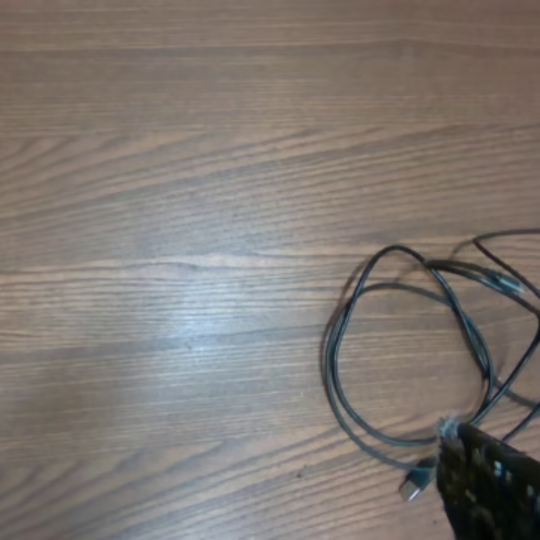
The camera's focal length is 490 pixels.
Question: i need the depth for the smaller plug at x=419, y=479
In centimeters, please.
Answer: 43.2 centimetres

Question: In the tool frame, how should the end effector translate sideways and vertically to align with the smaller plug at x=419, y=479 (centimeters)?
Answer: right by 18.8 centimetres, down by 28.5 centimetres

